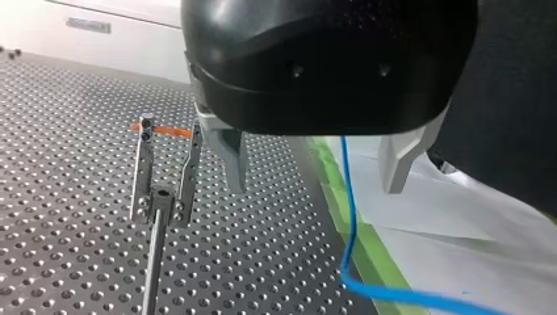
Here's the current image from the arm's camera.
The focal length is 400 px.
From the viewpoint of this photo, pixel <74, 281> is 31 centimeters away.
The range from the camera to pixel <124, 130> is 56 centimeters.
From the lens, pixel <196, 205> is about 44 centimeters away.
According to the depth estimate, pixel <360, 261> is 42 centimeters from the camera.
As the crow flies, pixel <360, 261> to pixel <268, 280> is 11 centimeters.
